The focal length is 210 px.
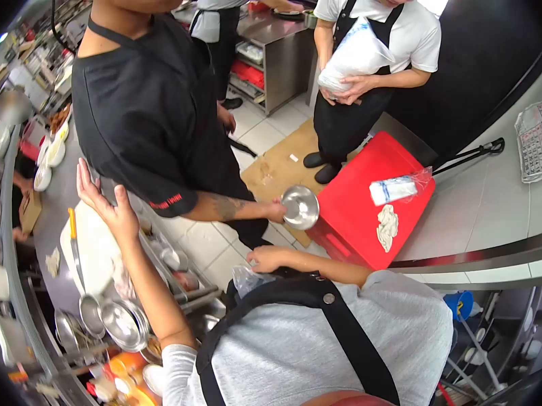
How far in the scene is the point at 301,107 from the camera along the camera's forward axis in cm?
171.8

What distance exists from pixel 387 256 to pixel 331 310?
2.533 feet

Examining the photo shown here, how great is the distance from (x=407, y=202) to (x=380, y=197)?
14.8cm

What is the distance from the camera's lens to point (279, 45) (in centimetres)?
124.0

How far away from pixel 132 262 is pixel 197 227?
3.971ft

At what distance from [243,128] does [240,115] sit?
16.3cm

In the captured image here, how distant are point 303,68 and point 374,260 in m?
1.467

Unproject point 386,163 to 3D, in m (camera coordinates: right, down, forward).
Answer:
(0.603, -0.208, 0.957)

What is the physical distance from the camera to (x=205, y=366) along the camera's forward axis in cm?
20.0

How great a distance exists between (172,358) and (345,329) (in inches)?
11.24

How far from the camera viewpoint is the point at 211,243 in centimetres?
140.7

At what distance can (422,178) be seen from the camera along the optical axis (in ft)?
2.809

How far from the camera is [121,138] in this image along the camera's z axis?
19.1cm

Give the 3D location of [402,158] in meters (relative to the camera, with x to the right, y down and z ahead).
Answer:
(0.717, -0.248, 0.957)

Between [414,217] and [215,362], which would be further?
[414,217]

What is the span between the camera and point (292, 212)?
2.472 feet

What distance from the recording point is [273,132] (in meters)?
1.671

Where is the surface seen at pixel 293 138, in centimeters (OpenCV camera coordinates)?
(18.3, -52.4, 163.5)

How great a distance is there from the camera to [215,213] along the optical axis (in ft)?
1.534
